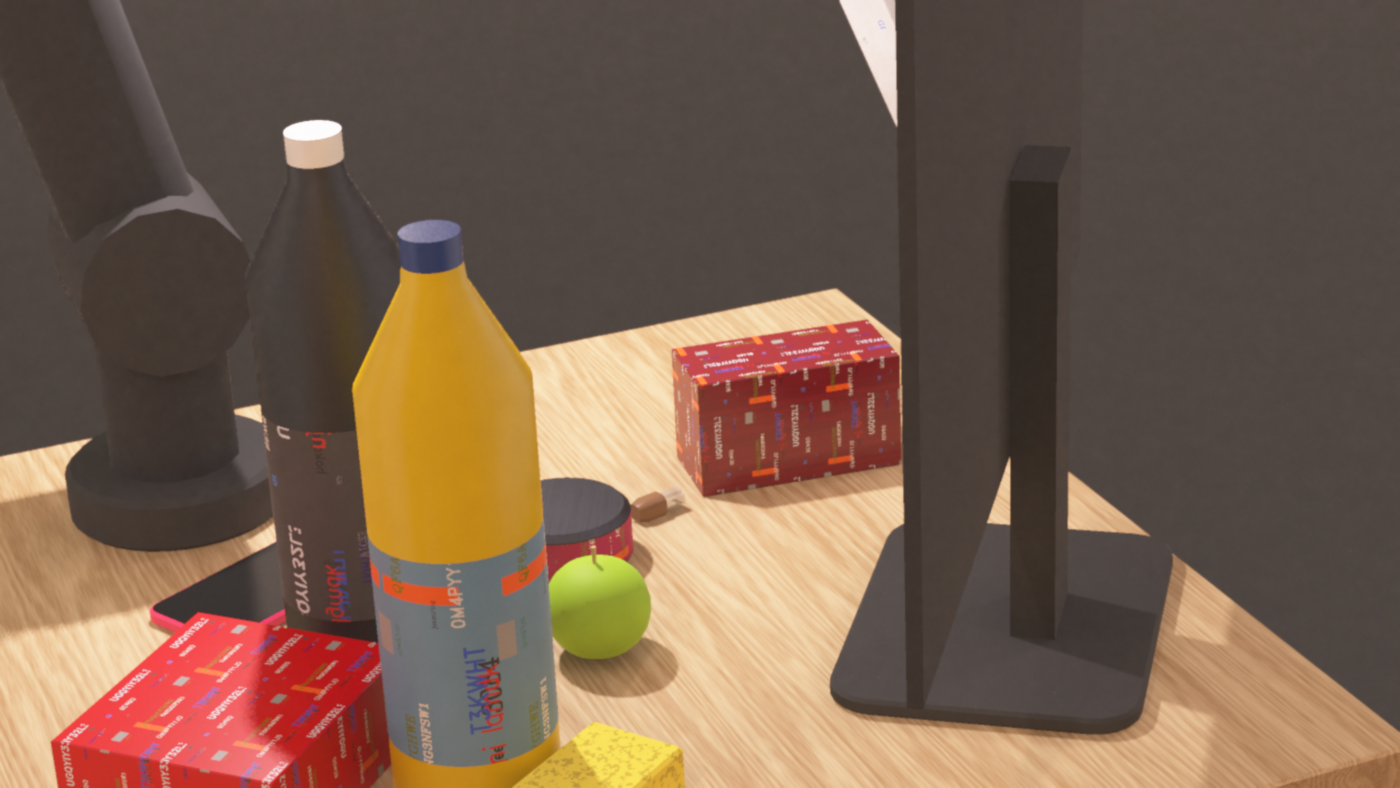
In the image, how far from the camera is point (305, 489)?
5.063 feet

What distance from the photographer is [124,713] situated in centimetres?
145.7

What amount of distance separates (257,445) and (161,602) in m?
0.162

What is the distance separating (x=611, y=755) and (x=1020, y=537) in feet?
0.882

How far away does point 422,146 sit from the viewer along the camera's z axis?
477.3cm

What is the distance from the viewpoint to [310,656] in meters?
1.503

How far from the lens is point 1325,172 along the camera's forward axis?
14.653 ft

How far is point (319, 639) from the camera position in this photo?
1.520m

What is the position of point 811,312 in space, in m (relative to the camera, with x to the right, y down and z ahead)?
(0.080, -0.059, 2.049)

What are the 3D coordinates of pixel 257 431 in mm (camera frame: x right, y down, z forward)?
(-283, 24, 1820)

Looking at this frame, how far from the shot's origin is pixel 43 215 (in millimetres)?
4548

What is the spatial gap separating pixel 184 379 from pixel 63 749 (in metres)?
0.353

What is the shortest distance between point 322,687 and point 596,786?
0.523 feet

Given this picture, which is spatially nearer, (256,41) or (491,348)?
(491,348)

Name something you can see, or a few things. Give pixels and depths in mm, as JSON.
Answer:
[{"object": "monitor", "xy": [995, 401], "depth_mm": 1482}]

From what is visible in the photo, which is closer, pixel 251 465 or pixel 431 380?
pixel 431 380

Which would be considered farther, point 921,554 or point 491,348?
point 491,348

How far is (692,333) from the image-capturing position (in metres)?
2.023
